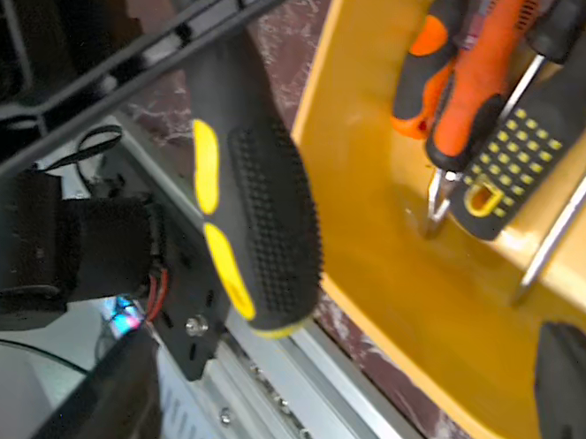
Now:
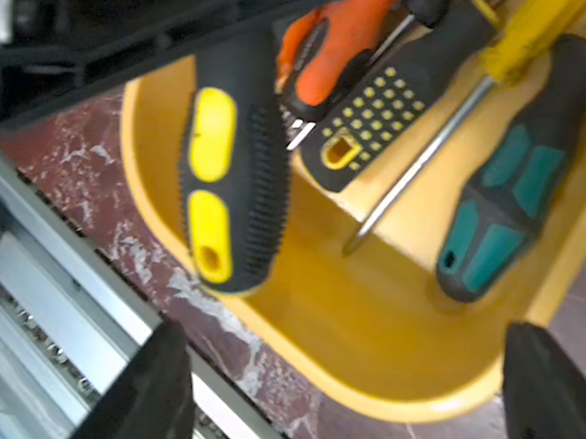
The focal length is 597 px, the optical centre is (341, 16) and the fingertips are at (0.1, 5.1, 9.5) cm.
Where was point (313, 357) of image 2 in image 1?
[468, 408]
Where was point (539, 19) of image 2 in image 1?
out of view
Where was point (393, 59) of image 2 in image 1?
[525, 101]
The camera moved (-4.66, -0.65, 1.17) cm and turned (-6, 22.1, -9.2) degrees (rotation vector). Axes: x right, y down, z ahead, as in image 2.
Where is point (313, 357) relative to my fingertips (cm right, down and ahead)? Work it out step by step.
Match in image 1: (468, 408)
Lens distortion: small
With the camera's turn undone = (468, 408) rotated by (6, -22.1, 9.2) degrees = (178, 324)
Disparity in x = 178 - 313 = -135 px
Pixels from centre = 178 - 341 = -163 px
Depth = (focal length * move right - pixels from centre * move ahead) / disparity = (597 * (-4.66) - (-163) * 1.17) / (-135) = (-2782.02 - (-190.71)) / (-135) = -2591.31 / (-135) = 19.2 cm
Right of the camera: about -0.9 cm
Down from the camera: about 10.2 cm
From the fingertips = (right, down, depth) - fingertips = (-0.9, 10.2, 19.2) - (0.1, 5.1, 9.5) = (-1.0, 5.1, 9.7) cm
Between the fingers? no
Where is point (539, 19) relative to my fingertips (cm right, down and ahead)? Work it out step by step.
Match in image 1: out of view, so can't triangulate
Estimated depth: about 22.6 cm
Right of the camera = (x - centre x) * depth / focal length = (539 - 341) * 22.6 / 597 = 7.5 cm
Down from the camera = (y - centre y) * depth / focal length = (19 - 16) * 22.6 / 597 = 0.1 cm
From the fingertips = (right, down, depth) - fingertips = (7.5, 0.1, 22.6) - (0.1, 5.1, 9.5) = (7.4, -5.0, 13.1) cm
Between the fingers? no
